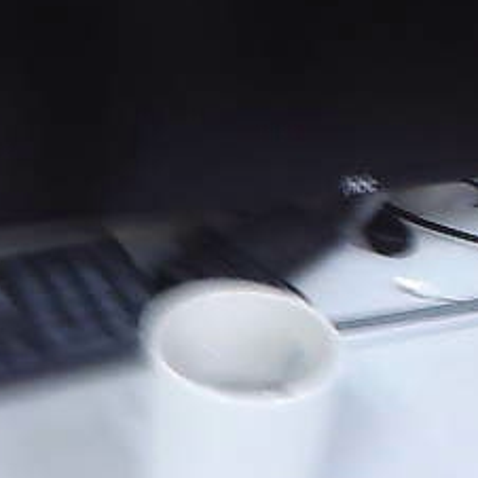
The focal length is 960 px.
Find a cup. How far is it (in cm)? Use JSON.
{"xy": [244, 356], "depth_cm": 44.0}
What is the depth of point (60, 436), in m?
0.516
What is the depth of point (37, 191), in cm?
54.7
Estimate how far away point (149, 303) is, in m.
0.599
